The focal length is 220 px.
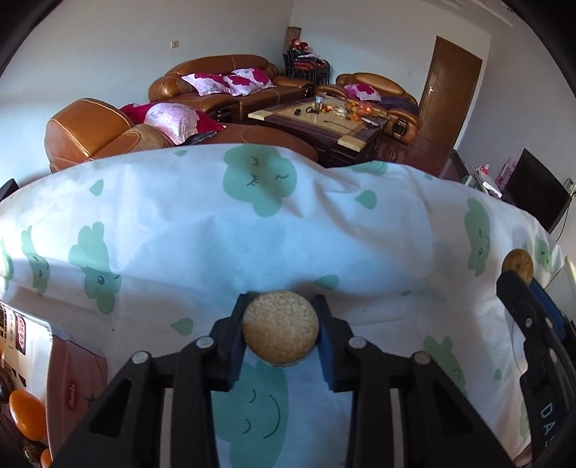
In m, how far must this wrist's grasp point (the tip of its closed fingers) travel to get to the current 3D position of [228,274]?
0.040

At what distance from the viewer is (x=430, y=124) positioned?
2819mm

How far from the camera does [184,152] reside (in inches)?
4.71

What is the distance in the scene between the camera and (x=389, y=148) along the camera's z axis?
241.1 centimetres

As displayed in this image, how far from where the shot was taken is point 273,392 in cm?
9.7

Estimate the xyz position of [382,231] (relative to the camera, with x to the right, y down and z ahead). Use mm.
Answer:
(56, -8, 114)

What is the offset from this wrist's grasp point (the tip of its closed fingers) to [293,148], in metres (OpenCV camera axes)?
(0.063, -0.557, 0.972)

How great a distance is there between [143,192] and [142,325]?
8.0 centimetres

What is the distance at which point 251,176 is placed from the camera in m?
0.113

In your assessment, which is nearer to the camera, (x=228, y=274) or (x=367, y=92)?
(x=228, y=274)

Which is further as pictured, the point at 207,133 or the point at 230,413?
the point at 207,133

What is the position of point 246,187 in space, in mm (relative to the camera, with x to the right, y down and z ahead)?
(-18, -30, 108)

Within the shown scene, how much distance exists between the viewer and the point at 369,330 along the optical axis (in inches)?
4.90

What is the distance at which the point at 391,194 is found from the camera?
121 millimetres

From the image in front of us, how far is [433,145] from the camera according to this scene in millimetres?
3020

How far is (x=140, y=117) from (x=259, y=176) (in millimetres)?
1250

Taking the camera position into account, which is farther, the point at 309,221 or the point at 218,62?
the point at 218,62

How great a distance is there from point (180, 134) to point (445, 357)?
3.911ft

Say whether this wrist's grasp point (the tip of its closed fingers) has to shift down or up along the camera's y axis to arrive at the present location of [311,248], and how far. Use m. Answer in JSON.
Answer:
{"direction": "up", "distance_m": 0.034}

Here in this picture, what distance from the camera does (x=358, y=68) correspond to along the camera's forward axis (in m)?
2.703

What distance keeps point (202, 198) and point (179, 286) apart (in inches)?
1.99

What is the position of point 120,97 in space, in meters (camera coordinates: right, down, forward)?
(-1.598, -1.476, 1.355)

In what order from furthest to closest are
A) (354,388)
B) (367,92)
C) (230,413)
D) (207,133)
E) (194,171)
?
(367,92) > (207,133) > (194,171) > (230,413) > (354,388)

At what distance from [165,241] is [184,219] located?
16mm

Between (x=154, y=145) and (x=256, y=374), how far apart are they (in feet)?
3.133

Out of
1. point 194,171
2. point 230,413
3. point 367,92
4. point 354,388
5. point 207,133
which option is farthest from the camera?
point 367,92

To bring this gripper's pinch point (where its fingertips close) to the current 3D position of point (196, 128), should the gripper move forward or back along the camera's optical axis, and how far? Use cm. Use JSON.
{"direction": "forward", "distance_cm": 88.5}
